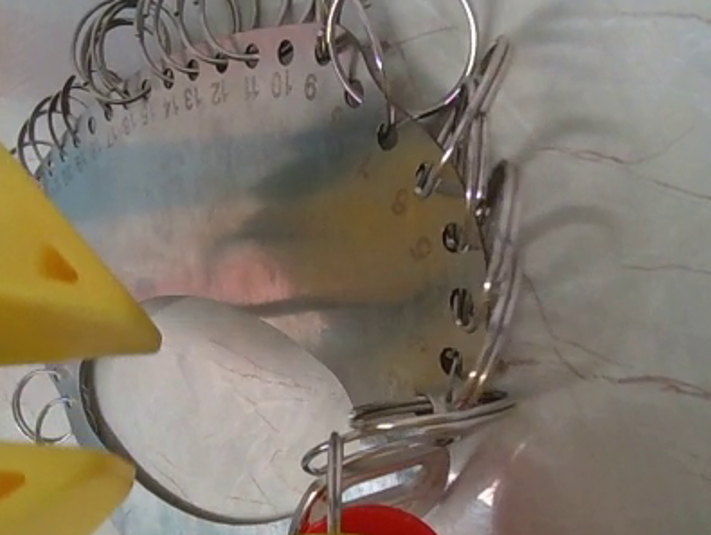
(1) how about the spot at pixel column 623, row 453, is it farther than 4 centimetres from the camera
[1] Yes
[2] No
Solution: 1
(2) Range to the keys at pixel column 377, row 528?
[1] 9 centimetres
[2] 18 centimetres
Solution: 1
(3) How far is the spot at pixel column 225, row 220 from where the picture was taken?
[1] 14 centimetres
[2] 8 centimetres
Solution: 1
